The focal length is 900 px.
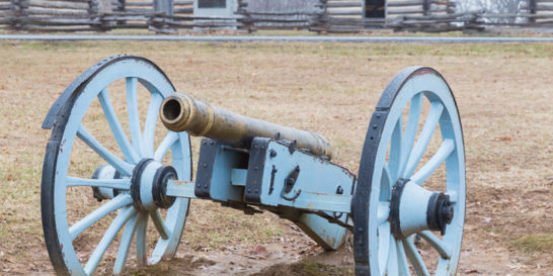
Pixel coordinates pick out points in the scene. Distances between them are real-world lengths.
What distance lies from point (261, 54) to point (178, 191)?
59.1 ft

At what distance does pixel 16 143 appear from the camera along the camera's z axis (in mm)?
10406

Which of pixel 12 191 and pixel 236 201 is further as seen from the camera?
pixel 12 191

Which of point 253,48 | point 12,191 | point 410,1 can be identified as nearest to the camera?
point 12,191

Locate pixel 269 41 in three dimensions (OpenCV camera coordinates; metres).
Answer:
(-0.20, -2.83, 26.62)

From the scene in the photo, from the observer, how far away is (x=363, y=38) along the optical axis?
1054 inches

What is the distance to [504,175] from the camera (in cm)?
907

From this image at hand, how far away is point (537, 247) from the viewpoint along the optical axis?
6.62 m

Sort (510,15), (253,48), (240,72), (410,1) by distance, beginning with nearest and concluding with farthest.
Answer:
(240,72) < (253,48) < (510,15) < (410,1)

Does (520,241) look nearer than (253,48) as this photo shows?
Yes

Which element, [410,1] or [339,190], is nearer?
[339,190]

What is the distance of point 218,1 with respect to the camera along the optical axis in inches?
1496

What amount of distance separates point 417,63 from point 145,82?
51.4 ft

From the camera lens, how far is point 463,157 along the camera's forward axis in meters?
5.51

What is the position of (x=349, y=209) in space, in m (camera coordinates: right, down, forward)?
(0.37, 0.37, 4.59)

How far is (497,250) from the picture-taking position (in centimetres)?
666

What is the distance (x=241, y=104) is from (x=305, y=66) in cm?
619

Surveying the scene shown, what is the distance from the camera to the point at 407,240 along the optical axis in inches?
195

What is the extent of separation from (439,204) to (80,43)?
74.3ft

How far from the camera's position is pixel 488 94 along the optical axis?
15720 millimetres

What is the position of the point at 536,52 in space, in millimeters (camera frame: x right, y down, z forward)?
(6344, -2100, 22282)

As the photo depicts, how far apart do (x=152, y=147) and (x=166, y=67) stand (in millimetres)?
14713

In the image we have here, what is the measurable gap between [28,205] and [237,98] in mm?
8082
